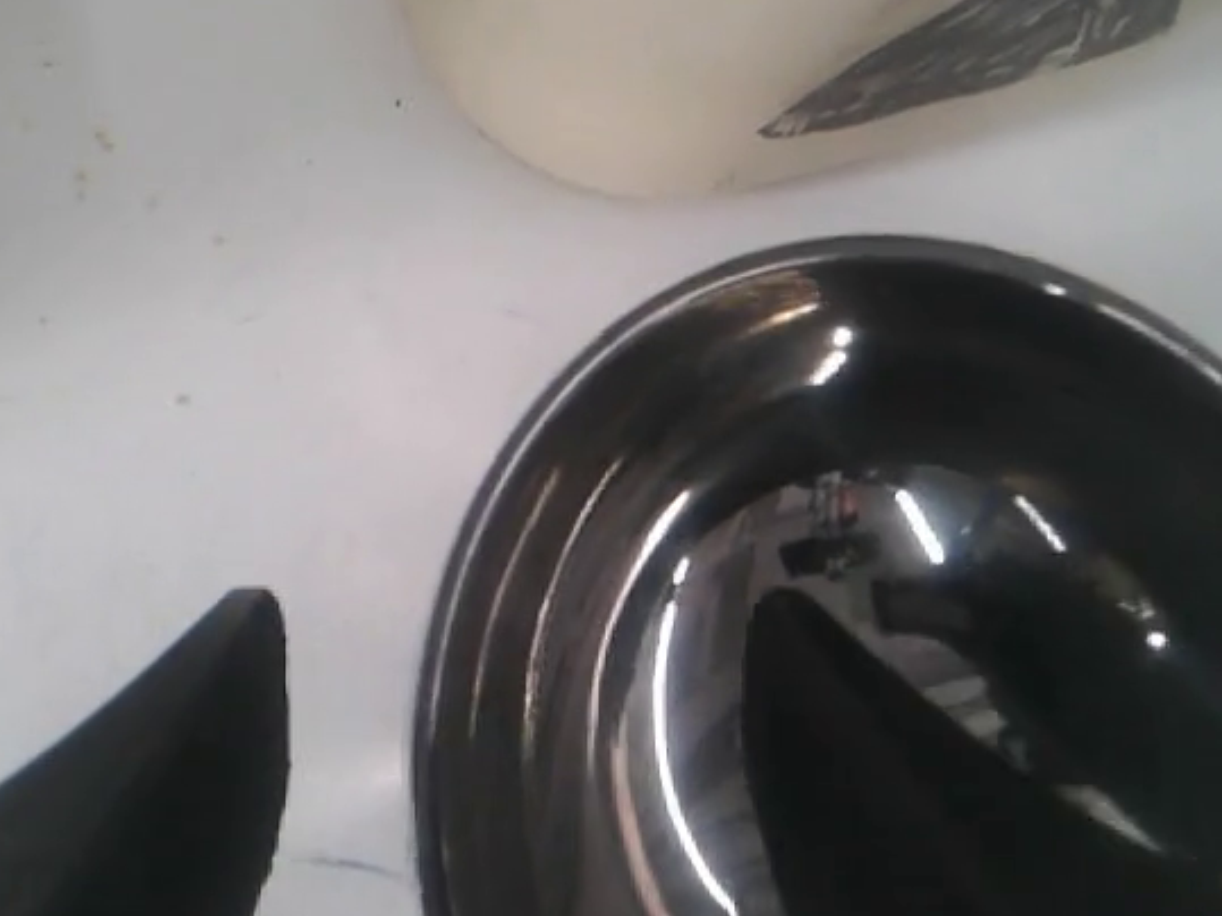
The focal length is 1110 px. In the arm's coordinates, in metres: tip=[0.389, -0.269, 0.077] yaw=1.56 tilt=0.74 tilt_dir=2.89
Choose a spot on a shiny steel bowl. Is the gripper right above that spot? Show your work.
Shiny steel bowl: pixel (833, 647)
Where the gripper would land: (521, 669)
Error right in the image ~ 0.024 m
Error up in the image ~ 0.000 m
Image right, in the arm's axes = (cos(yaw), sin(yaw)) = (cos(1.56), sin(1.56)) = (0.011, 1.000)
Image up, in the arm's axes = (-sin(yaw), cos(yaw)) = (-1.000, 0.011)
Move = error right * image right + error up * image up = 0.024 * (0.011, 1.000) + 0.000 * (-1.000, 0.011) = (0.000, 0.024) m
New position = tip + move = (0.389, -0.269) + (0.000, 0.024) = (0.389, -0.245) m
Length of the move = sqrt(0.000**2 + 0.024**2) = 0.024 m
Lined up (within 0.02 m)? 0.024 >= 0.02, so no
